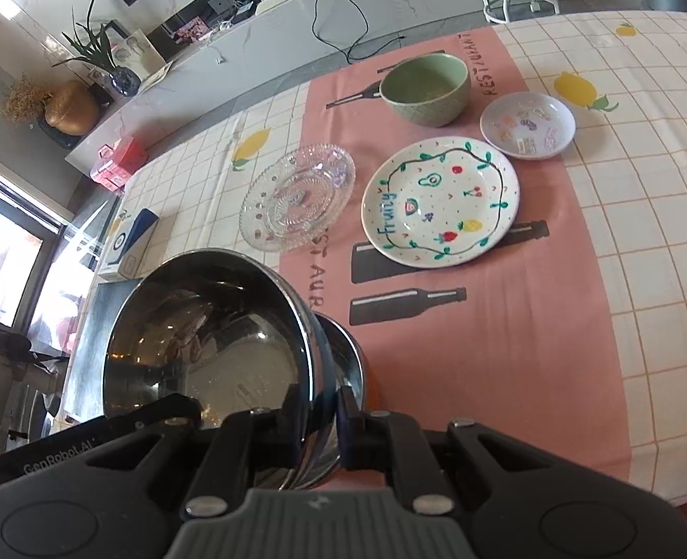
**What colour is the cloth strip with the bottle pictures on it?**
The cloth strip is pink with dark bottle pictures.

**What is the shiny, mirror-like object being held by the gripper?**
A metal bowl

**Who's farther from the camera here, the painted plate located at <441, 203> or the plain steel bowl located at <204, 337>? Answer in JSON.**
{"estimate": "painted plate"}

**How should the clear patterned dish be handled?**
Grip it gently by the rim and set it down softly, as it looks like glass and could break.

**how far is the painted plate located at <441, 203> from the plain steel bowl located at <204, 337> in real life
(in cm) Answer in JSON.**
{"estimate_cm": 23.8}

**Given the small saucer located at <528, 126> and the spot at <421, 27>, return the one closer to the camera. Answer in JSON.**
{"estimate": "small saucer located at <528, 126>"}

